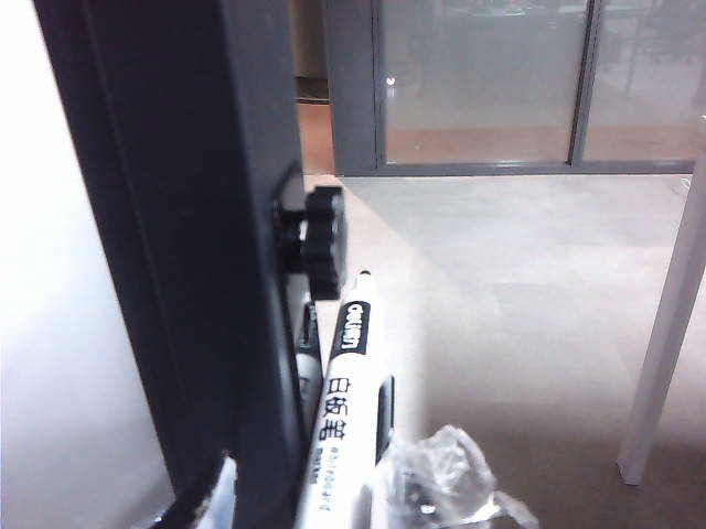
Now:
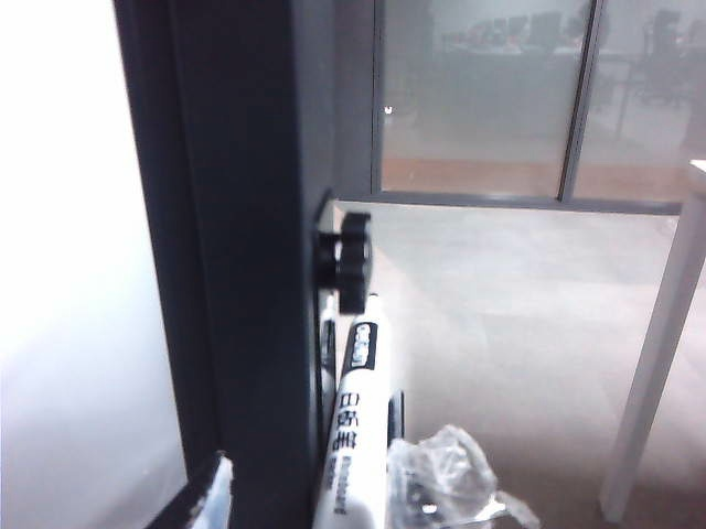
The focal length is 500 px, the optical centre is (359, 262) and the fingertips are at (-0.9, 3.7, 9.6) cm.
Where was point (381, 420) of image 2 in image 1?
[371, 409]
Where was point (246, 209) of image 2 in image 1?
[188, 190]
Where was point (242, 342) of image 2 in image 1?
[202, 333]
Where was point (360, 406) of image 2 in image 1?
[349, 392]
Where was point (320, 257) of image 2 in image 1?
[283, 238]
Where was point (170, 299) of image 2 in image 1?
[128, 299]
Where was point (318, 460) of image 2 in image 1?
[301, 451]
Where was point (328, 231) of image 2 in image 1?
[293, 210]
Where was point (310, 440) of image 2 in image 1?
[286, 431]
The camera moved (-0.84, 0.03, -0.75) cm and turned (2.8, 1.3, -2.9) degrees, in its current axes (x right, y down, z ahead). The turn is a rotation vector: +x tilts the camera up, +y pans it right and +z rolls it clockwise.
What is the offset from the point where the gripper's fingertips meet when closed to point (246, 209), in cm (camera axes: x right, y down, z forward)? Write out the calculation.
Same point in image 1: (188, 190)
Lens distortion: small
Without the rotation = (188, 190) rotated by (-2.8, -1.3, 2.9) degrees = (180, 205)
Disparity in x = 180 − 246 = -66 px
Pixels from centre = 180 − 359 = -179 px
Depth = (focal length × move right − pixels from centre × move ahead) ÷ disparity = (500 × (-0.84) − (-179) × (-0.75)) ÷ (-66) = (-420 − 134.25) ÷ (-66) = -554.25 ÷ (-66) = 8.4 cm
Right of the camera = (x − centre x) × depth ÷ focal length = (246 − 359) × 8.4 ÷ 500 = -1.9 cm
Down from the camera = (y − centre y) × depth ÷ focal length = (209 − 262) × 8.4 ÷ 500 = -0.9 cm
From the fingertips = (right, down, depth) − fingertips = (-1.9, -0.9, 8.4) − (-0.9, 3.7, 9.6) = (-1.0, -4.6, -1.2) cm
Would closing now pinch that exact spot? no
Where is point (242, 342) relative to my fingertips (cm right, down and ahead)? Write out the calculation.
Same point in image 1: (202, 333)
Lens distortion: small
Without the rotation = (202, 333) rotated by (-2.8, -1.3, 2.9) degrees = (184, 350)
Disparity in x = 184 − 242 = -58 px
Pixels from centre = 184 − 359 = -175 px
Depth = (focal length × move right − pixels from centre × move ahead) ÷ disparity = (500 × (-0.84) − (-175) × (-0.75)) ÷ (-58) = (-420 − 131.25) ÷ (-58) = -551.25 ÷ (-58) = 9.5 cm
Right of the camera = (x − centre x) × depth ÷ focal length = (242 − 359) × 9.5 ÷ 500 = -2.2 cm
Down from the camera = (y − centre y) × depth ÷ focal length = (342 − 262) × 9.5 ÷ 500 = 1.5 cm
From the fingertips = (right, down, depth) − fingertips = (-2.2, 1.5, 9.5) − (-0.9, 3.7, 9.6) = (-1.3, -2.2, -0.1) cm
Would closing now pinch that exact spot? no
